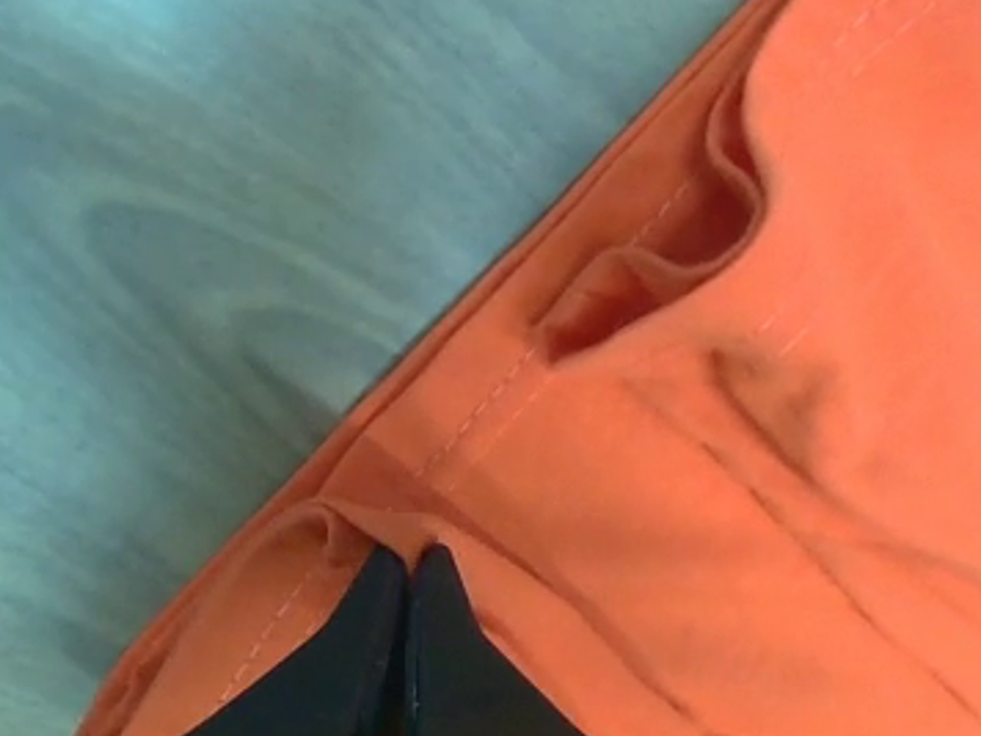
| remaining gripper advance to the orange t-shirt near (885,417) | 0.03 m |
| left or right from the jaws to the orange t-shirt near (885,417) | right |
